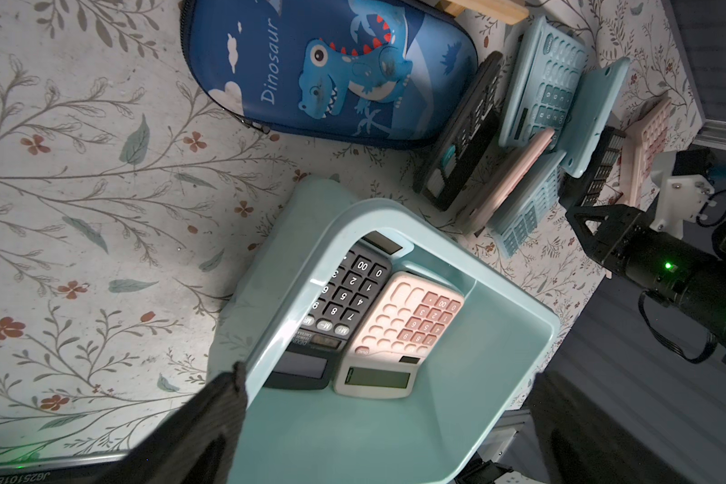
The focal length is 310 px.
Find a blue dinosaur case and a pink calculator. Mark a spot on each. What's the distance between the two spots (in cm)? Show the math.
Blue dinosaur case: at (325, 56), depth ≈ 21.4 cm
Pink calculator: at (413, 311), depth ≈ 34.1 cm
Difference across the image ≈ 21.8 cm
Depth difference = 34.1 - 21.4 = 12.7 cm
Straight-line distance = sqrt(difference across the image^2 + depth difference^2) = sqrt(21.8^2 + 12.7^2) = 25.2 cm
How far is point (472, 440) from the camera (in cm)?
32.2
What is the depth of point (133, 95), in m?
0.21
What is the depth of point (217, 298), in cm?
28.6
